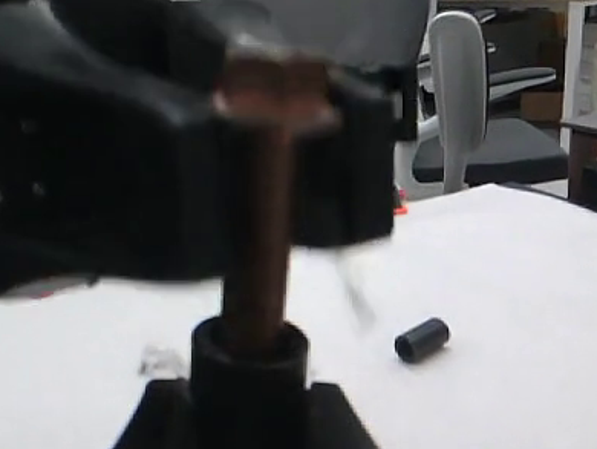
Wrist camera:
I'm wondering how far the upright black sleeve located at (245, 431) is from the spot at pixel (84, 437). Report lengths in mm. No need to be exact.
332 millimeters

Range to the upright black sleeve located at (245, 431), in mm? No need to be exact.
97 millimeters

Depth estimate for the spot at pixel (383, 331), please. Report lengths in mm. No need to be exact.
496 millimeters

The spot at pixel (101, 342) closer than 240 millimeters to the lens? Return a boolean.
false

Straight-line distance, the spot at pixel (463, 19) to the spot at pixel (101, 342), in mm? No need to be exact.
800 millimeters

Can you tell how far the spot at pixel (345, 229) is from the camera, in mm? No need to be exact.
108 millimeters

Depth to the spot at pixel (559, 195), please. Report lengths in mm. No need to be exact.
813 millimeters

